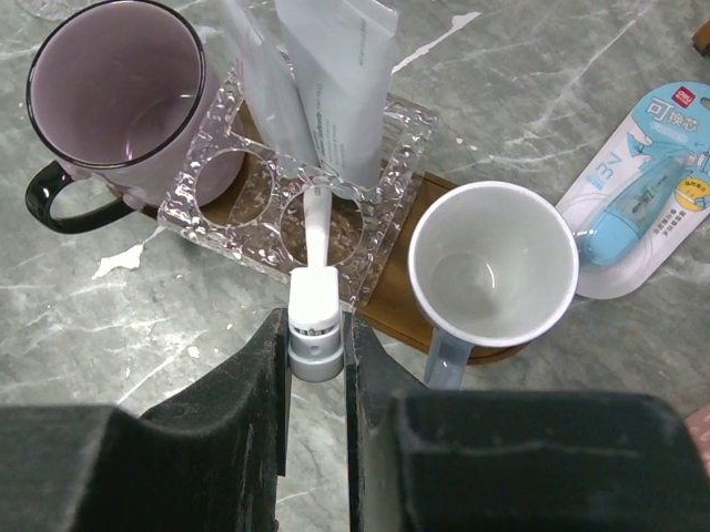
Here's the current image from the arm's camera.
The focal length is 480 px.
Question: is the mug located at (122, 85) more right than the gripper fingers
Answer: No

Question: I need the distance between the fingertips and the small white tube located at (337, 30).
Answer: The Euclidean distance from the gripper fingertips to the small white tube located at (337, 30) is 88 millimetres.

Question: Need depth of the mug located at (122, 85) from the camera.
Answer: In camera coordinates, the mug located at (122, 85) has a depth of 277 millimetres.

